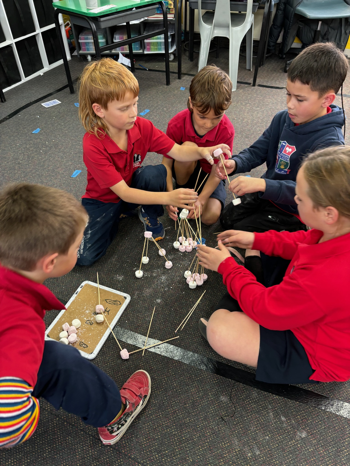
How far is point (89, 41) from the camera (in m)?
3.553
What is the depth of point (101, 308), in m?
1.403
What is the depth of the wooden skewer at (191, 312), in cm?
146.5
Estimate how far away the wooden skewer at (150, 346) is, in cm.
134.7
